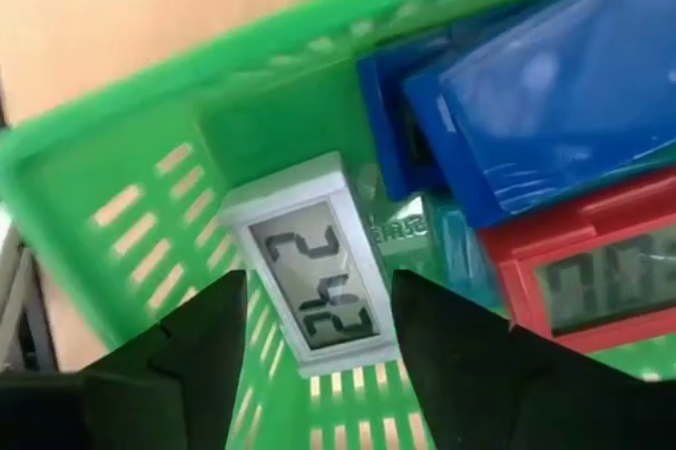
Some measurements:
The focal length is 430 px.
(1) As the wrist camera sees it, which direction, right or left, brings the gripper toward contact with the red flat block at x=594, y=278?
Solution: right
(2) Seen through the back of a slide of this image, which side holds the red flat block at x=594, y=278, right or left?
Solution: left
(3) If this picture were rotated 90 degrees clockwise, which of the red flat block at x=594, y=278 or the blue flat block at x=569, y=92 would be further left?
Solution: the red flat block
